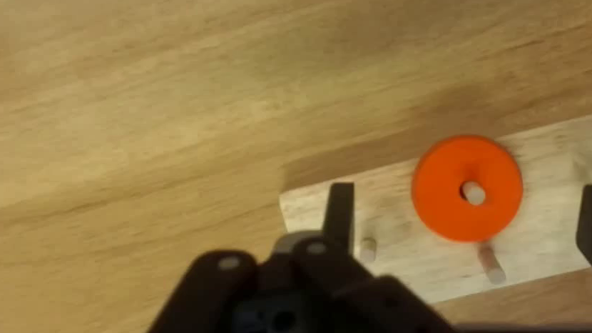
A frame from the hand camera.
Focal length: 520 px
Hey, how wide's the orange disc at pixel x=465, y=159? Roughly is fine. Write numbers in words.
thirty-eight millimetres

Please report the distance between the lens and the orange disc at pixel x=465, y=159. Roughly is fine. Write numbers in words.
one hundred seventy-nine millimetres

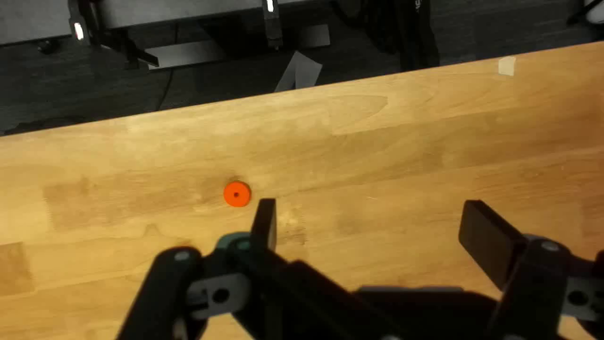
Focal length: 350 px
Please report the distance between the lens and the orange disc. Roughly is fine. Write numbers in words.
four hundred ninety-four millimetres

